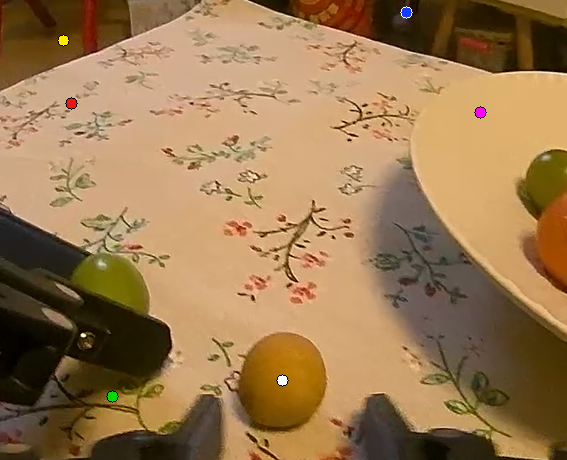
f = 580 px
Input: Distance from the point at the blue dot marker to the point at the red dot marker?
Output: Close to 1.088m.
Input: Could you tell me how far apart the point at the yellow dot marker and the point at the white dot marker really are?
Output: Estimated: 1.591m.
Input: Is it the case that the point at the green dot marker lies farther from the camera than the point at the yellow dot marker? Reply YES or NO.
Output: NO
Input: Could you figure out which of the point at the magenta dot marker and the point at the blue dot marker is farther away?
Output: The more distant is the point at the blue dot marker.
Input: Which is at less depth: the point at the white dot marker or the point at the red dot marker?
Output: Looks like the point at the white dot marker.
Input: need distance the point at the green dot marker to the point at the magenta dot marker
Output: It's about 0.185m.
